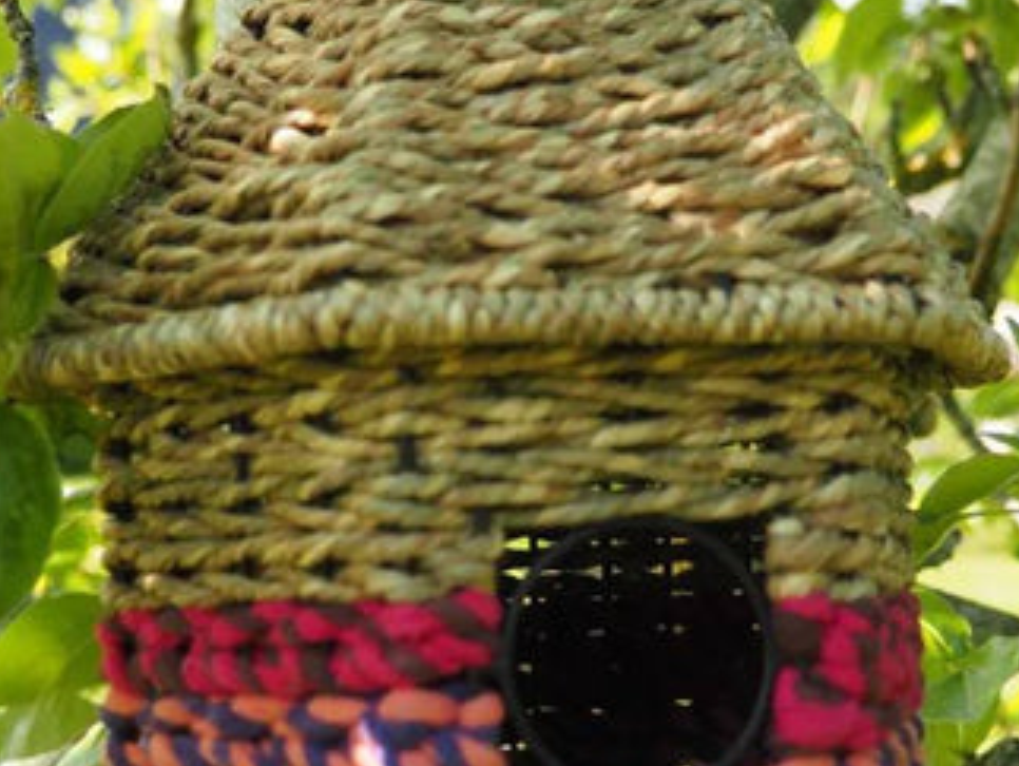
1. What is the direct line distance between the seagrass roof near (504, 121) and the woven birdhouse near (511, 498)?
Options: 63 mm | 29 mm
63 mm
